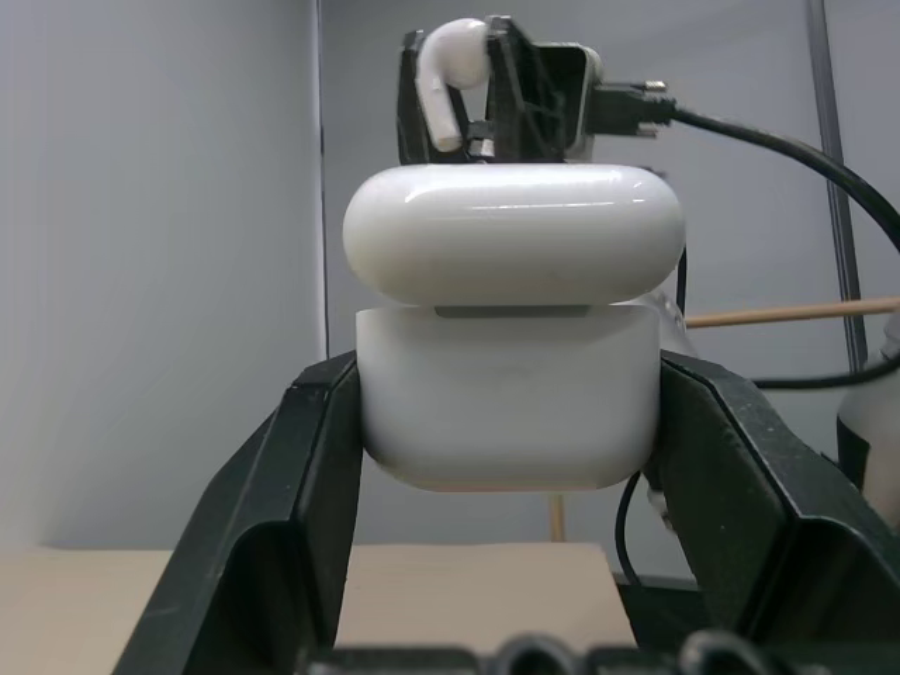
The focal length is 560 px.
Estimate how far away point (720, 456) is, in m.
0.07
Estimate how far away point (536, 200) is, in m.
0.07
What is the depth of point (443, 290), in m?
0.08
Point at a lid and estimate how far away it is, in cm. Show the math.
Location: (515, 231)
Edge pixels: (343, 236), (683, 233)
Apparent span = √((683 − 343)² + (236 − 233)²) = 340 px
Real span ≈ 4.8 cm
Depth = focal length × real span ÷ apparent span = 560 × 4.8 ÷ 340 = 7.9 cm
